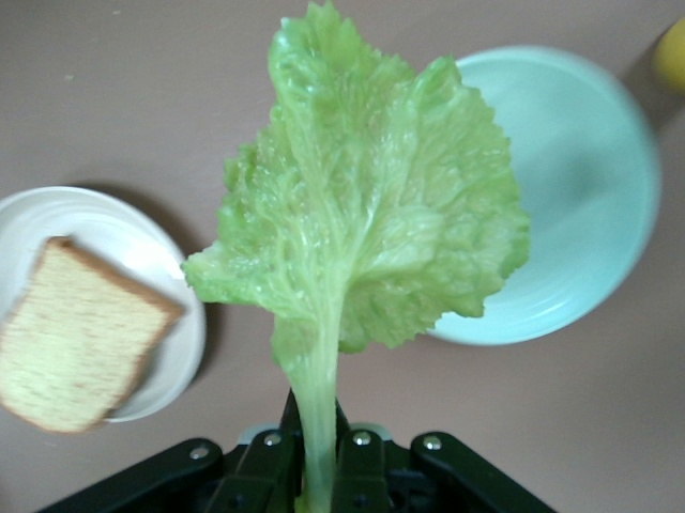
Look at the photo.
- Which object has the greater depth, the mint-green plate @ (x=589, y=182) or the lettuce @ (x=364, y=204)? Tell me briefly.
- The mint-green plate is further.
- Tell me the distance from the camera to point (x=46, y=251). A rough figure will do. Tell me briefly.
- Close to 32 cm.
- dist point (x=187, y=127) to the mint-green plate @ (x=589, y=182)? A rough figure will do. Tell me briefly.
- The distance is about 29 cm.
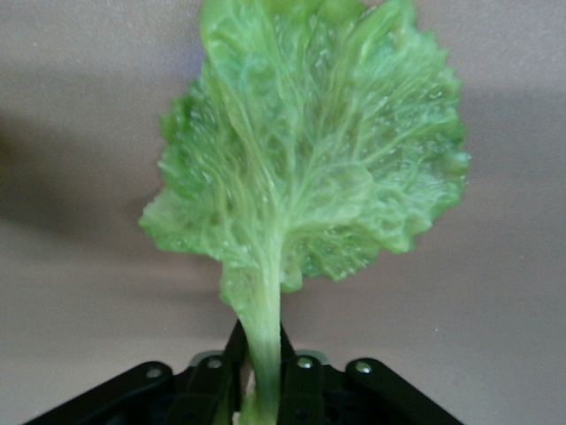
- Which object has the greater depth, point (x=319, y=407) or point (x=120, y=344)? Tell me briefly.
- Point (x=120, y=344) is further.
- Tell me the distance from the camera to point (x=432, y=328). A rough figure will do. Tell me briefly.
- Close to 17 cm.
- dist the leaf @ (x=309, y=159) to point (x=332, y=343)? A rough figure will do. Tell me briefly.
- The distance is about 10 cm.
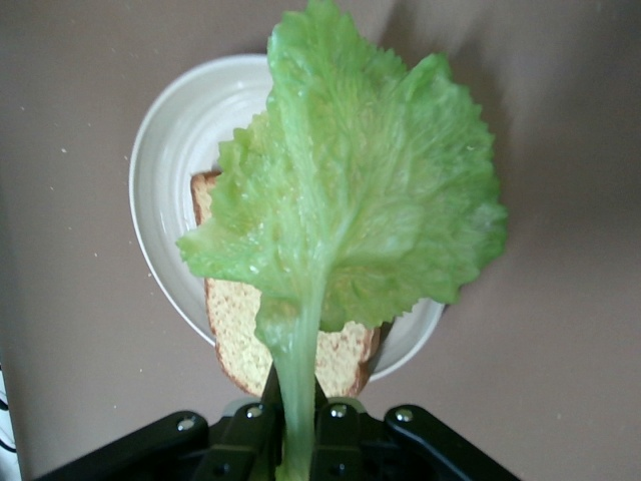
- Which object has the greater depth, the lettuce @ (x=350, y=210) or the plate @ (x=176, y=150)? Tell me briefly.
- The plate is further.
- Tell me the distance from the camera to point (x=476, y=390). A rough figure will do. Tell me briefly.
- Close to 24 cm.
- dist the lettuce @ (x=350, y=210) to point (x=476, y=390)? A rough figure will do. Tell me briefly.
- The distance is about 17 cm.
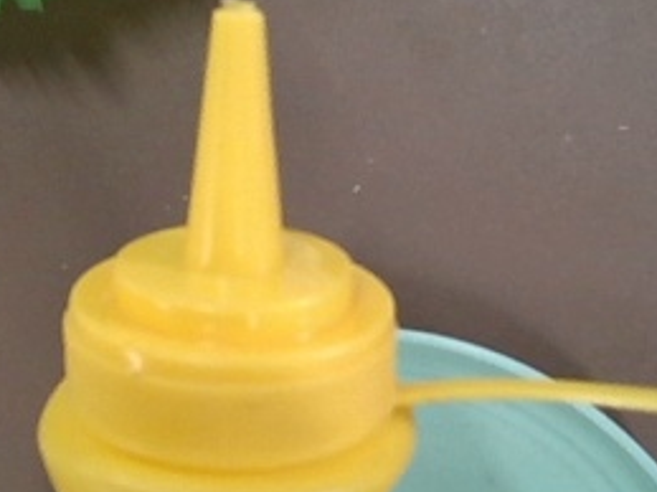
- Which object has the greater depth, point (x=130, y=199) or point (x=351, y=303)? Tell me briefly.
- Point (x=130, y=199) is further.
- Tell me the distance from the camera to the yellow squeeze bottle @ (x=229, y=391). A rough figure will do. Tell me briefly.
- Close to 10 cm.
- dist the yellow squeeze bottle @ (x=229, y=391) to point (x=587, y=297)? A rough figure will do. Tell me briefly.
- The distance is about 19 cm.
